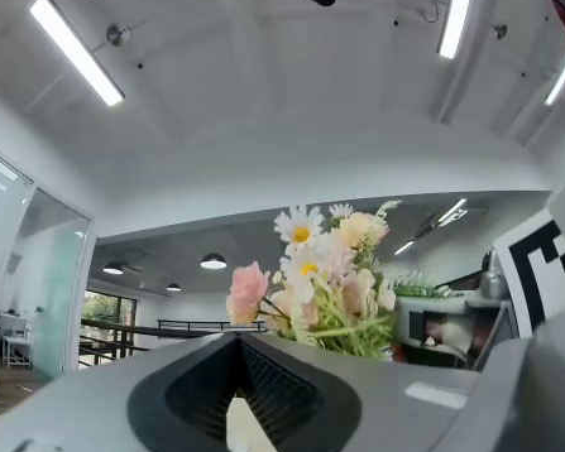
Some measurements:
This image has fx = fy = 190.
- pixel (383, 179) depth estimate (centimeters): 209.2
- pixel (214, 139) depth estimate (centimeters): 254.0
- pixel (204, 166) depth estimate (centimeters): 233.4
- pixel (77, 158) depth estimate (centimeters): 162.2
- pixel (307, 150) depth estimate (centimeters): 231.9
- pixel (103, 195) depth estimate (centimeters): 208.4
